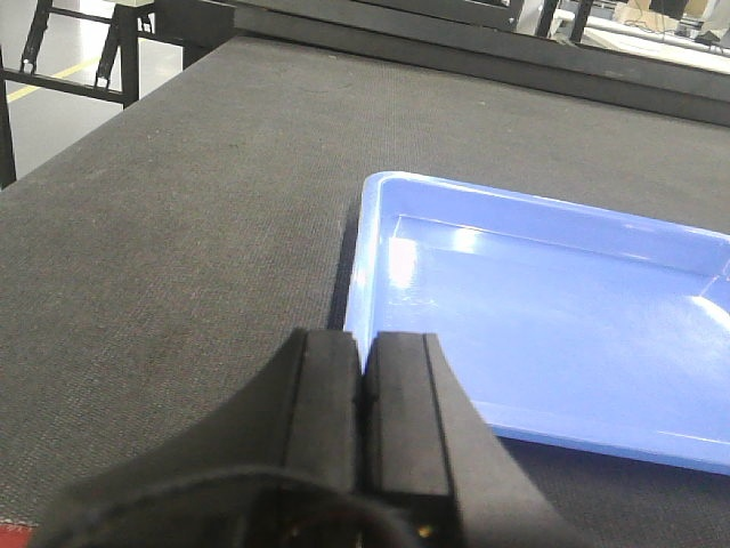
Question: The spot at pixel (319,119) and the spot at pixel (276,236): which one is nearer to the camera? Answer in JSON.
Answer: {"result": "spot at pixel (276,236)"}

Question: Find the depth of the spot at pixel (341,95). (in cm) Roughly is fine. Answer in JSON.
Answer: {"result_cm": 78}

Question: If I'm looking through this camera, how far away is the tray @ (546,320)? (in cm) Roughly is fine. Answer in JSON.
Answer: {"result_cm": 38}

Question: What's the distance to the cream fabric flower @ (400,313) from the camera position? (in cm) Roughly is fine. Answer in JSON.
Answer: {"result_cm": null}

